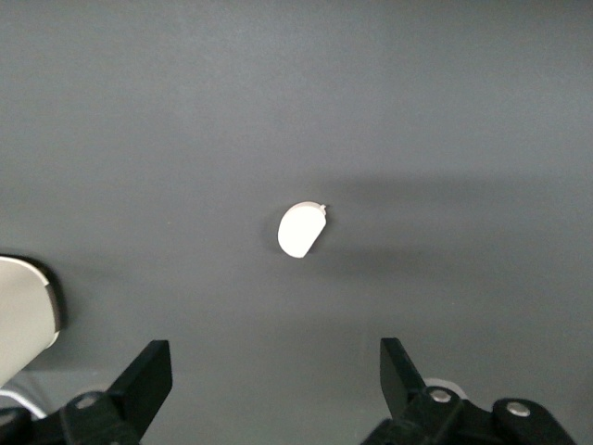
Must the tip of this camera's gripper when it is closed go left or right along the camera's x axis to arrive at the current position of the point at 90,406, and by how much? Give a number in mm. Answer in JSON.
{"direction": "left", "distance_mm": 51}

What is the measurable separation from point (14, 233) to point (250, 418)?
1.327 ft

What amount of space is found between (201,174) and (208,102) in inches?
3.19

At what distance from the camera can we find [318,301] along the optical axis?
1.522 feet

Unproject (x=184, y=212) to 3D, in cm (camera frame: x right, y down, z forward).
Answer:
(-13.8, -1.7, 43.2)

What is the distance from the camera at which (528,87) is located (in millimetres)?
377

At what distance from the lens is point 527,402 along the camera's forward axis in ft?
0.322

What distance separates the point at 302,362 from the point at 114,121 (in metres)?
0.382

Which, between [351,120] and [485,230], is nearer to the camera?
[351,120]

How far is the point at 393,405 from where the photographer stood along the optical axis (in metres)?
0.130

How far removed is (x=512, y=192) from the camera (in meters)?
0.412

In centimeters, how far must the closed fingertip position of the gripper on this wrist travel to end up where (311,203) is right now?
27.4

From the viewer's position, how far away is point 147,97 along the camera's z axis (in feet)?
1.286

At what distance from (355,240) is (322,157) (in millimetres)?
108

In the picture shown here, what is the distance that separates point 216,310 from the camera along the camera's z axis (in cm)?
47.2

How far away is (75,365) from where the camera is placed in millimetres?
506

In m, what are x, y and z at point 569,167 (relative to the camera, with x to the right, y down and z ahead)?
(0.305, -0.067, 0.402)

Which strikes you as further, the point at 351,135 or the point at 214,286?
the point at 214,286

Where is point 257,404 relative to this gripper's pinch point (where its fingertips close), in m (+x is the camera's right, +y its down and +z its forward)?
(-0.051, 0.196, 0.355)

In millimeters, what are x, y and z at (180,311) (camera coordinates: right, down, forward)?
(-158, 112, 474)

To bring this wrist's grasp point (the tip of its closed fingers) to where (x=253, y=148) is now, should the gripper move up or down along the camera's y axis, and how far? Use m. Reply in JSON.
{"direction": "up", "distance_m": 0.150}

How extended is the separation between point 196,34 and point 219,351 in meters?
0.391

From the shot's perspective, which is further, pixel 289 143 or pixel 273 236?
pixel 273 236

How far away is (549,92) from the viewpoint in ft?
1.242

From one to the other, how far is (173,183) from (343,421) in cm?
41.1
